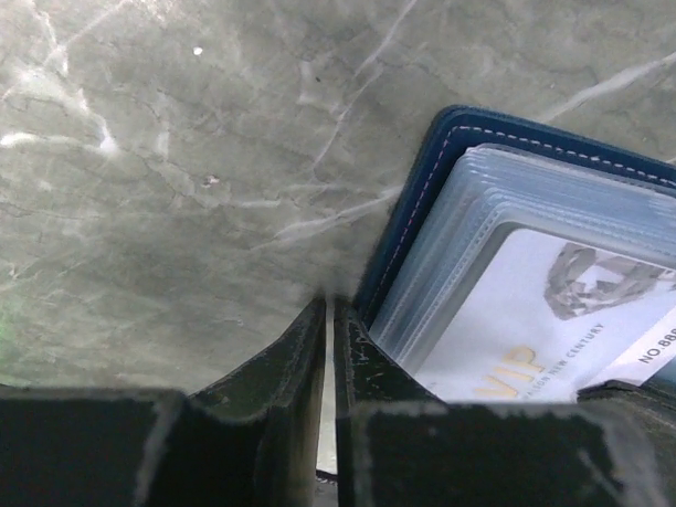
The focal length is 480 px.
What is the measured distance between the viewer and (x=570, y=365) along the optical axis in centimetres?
12.4

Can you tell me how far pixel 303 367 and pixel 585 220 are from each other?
6.6cm

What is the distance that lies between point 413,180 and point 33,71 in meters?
0.08

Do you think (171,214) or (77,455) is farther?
(171,214)

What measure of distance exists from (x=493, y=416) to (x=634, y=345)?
104 millimetres

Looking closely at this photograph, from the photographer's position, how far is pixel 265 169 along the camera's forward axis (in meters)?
0.11

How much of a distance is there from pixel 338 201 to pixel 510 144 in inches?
1.70

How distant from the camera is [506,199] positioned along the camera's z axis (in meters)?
0.10

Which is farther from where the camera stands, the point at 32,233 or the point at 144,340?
the point at 144,340

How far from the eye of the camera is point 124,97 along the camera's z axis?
0.10 metres

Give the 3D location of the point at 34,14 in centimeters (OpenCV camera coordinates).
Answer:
(-5.5, -4.3, 8.6)

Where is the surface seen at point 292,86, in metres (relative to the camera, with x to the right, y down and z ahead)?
(-0.009, -0.034, 0.098)

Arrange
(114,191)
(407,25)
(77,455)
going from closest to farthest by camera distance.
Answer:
(77,455), (407,25), (114,191)

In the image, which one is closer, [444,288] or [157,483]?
[157,483]

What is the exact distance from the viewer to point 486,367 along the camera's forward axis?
131mm

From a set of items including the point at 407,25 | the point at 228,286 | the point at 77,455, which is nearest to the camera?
the point at 77,455

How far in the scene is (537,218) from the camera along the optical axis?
98 millimetres

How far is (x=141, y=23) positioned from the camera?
0.290 feet

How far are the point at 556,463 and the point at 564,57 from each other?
92 millimetres

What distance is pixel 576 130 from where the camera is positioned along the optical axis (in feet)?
0.36

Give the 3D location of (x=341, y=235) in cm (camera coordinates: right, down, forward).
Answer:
(0.1, -0.5, 12.9)

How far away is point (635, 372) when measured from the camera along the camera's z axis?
4.76 inches

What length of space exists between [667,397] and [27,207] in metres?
0.17
